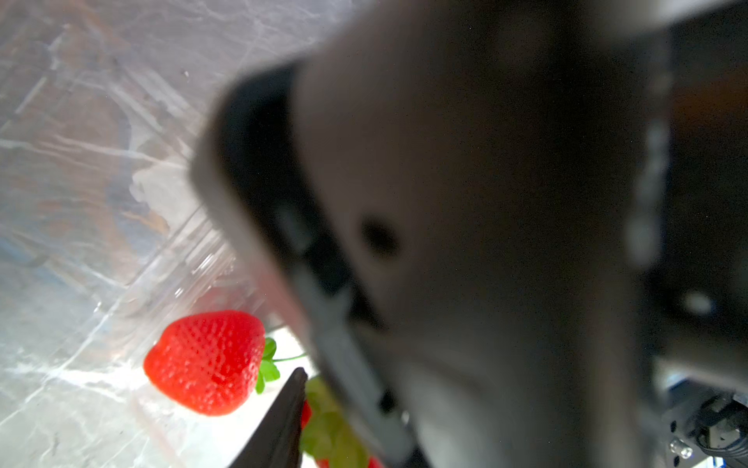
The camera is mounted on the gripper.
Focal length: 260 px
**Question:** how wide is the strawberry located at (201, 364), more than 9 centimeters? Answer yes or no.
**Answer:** no

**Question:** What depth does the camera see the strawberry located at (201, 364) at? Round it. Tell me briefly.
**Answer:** It's roughly 10 centimeters from the lens.

